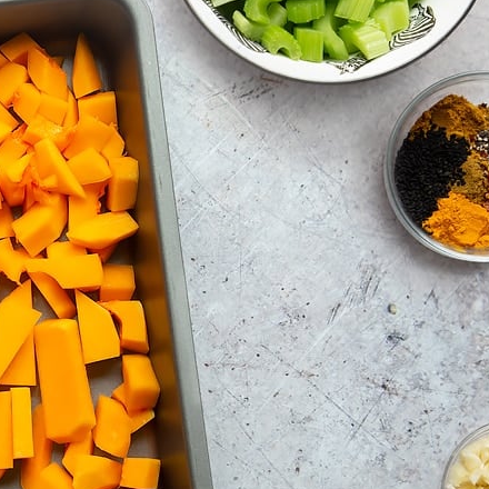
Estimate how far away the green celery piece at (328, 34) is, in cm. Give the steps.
Edges: (322, 16), (343, 61)
Actual size ≈ 2.4 cm
Size in pixels = √((343 − 322)² + (61 − 16)²) = 50 px
Focal length ≈ 1750 px
Distance = focal length × actual size / size in pixels = 1750 × 2.4 / 50 = 84.0 cm
